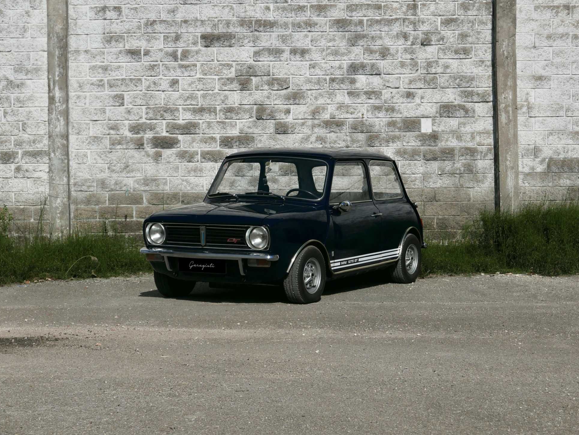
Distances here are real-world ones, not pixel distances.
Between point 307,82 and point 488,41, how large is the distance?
9.78 ft

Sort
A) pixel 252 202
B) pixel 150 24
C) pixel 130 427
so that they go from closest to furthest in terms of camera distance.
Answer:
pixel 130 427 < pixel 252 202 < pixel 150 24

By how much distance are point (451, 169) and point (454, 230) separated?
984 millimetres

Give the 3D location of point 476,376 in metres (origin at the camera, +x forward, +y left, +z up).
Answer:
(5.31, -1.23, -1.05)

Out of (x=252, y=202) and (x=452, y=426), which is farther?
(x=252, y=202)

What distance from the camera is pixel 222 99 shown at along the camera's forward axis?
12830 mm

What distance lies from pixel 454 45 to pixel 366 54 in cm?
142

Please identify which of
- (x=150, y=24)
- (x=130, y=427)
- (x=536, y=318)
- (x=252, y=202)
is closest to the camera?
(x=130, y=427)

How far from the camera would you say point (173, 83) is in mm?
12822

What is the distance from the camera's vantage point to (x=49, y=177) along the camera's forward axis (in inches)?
504

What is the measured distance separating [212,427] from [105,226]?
8.79m

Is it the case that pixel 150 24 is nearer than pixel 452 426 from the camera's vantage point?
No

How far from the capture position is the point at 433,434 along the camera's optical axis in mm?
4140

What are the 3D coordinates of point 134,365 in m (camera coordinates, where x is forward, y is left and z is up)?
(5.65, 1.09, -1.04)

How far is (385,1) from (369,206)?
183 inches

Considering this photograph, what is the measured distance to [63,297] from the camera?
907cm

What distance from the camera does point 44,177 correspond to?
1282 centimetres

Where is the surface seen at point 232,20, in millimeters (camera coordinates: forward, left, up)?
(12834, 909, 3147)

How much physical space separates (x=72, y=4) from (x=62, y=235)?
3716mm

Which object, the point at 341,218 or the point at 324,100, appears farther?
the point at 324,100

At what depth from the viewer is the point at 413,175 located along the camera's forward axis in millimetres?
12941

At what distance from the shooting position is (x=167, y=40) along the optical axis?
42.1 ft

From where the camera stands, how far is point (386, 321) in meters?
7.37
